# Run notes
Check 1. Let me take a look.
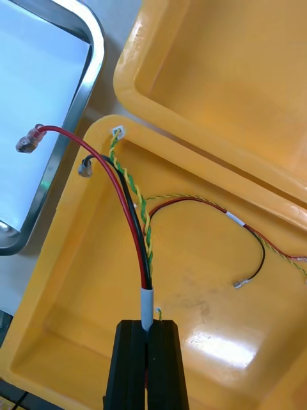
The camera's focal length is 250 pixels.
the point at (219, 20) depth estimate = 22.2 cm
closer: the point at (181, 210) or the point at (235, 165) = The point at (235, 165)
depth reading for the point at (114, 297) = 30.6 cm
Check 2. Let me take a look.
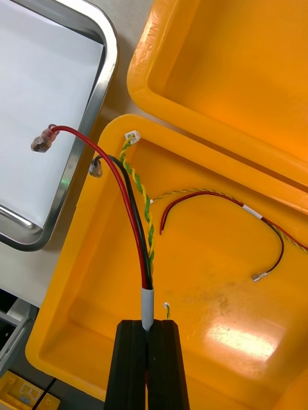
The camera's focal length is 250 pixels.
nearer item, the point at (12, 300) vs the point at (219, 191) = The point at (219, 191)
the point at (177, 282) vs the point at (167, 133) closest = The point at (167, 133)
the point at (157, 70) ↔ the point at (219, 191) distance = 13.2 cm
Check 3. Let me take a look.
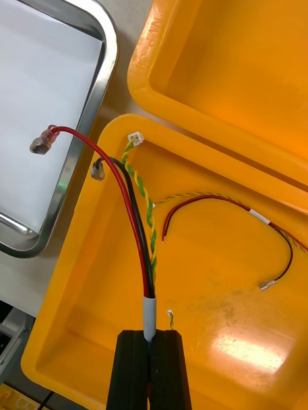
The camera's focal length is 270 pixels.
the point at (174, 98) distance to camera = 24.8 cm
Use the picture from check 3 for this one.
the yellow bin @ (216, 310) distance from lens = 30.3 cm
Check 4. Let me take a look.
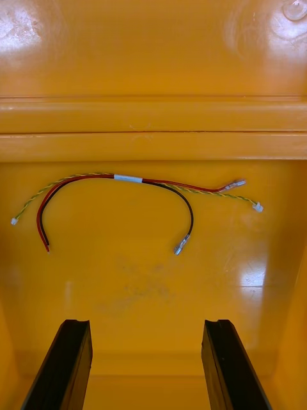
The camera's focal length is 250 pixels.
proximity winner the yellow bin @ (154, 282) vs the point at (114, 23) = The point at (114, 23)
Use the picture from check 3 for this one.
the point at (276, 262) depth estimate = 27.7 cm
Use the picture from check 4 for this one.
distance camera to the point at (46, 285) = 24.9 cm
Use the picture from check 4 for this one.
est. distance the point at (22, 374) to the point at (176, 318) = 19.9 cm
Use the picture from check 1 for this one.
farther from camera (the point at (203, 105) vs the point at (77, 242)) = The point at (77, 242)
